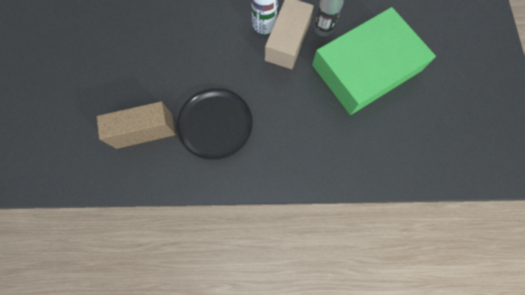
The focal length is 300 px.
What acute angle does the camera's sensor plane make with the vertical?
75 deg
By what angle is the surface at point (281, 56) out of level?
89 deg
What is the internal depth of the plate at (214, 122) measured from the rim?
1.1 cm
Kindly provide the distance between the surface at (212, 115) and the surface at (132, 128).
15.1 cm
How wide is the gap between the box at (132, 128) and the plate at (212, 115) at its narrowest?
0.6 cm
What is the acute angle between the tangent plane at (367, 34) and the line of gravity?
90 deg
